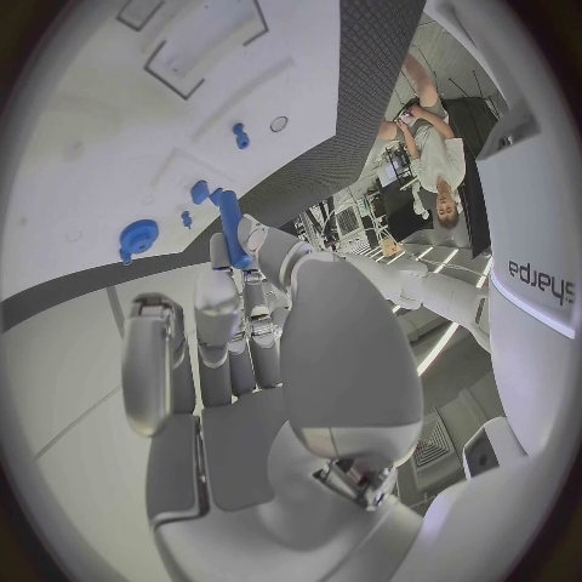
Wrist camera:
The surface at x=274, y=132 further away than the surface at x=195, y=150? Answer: yes
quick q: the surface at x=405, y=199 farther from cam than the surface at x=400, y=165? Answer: yes
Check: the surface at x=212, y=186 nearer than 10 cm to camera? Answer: no
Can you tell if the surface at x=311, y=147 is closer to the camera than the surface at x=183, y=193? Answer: no
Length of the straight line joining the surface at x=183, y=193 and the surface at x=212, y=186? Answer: 4.2 cm
